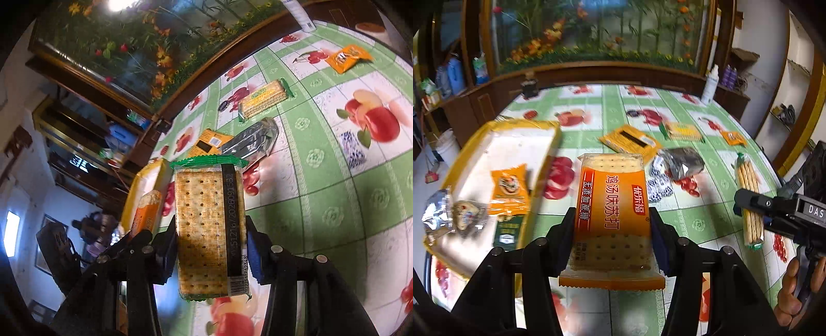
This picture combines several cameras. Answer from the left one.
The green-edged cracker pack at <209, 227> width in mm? 44 millimetres
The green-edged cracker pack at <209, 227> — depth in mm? 98 millimetres
